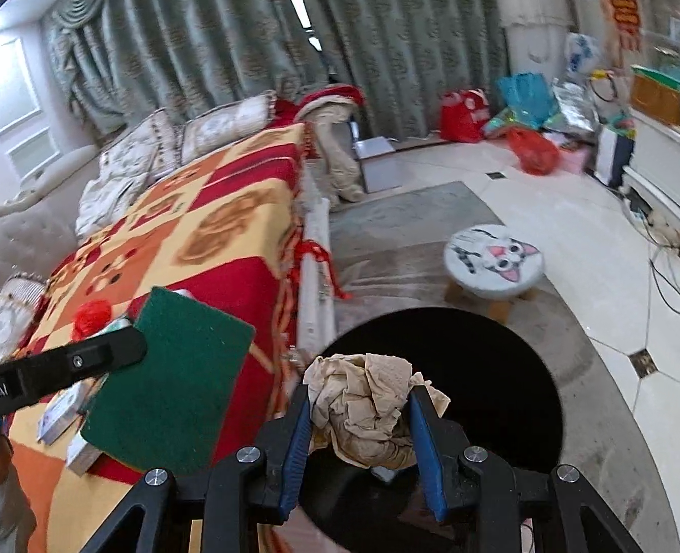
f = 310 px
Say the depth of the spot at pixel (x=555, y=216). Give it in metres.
1.047 metres
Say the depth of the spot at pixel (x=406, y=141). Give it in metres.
1.994 metres
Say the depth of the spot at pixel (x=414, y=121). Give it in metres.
1.936 metres
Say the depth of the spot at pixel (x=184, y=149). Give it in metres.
1.645 metres
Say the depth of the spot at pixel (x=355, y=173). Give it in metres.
1.405 metres
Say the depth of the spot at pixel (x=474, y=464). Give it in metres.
0.066 metres
